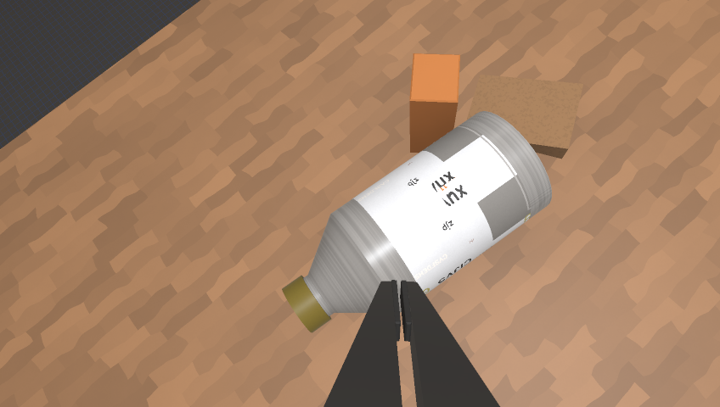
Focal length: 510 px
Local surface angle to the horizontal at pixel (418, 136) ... 90°
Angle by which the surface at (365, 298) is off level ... 59°
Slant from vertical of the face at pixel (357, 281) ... 48°
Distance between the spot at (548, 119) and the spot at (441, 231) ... 13 cm
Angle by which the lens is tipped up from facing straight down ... 20°
